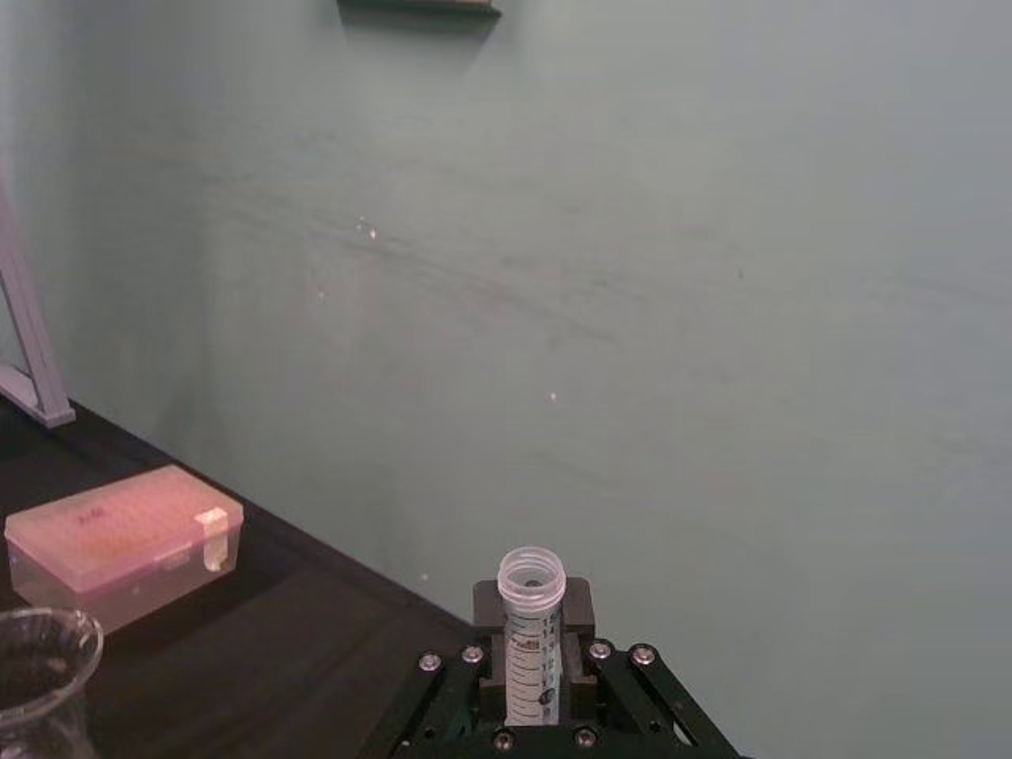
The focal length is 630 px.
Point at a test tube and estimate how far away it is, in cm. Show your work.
Location: (532, 576)
Edge pixels: (505, 636), (558, 636)
Apparent size = 558 - 505 = 53 px
Physical size: about 1.3 cm
Distance from the camera = focal length * physical size / apparent size = 630 * 1.3 / 53 = 15.5 cm
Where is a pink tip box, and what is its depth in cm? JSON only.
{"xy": [114, 552], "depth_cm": 38.0}
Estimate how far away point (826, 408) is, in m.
0.632
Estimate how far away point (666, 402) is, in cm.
71.2
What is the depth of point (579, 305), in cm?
73.8
